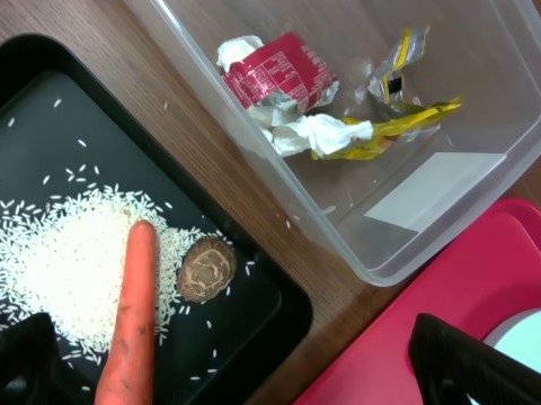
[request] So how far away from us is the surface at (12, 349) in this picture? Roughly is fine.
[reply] Approx. 7cm
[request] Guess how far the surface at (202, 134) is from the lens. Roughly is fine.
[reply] Approx. 27cm
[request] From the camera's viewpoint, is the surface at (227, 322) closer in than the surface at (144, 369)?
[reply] No
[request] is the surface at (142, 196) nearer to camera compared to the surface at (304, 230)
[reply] Yes
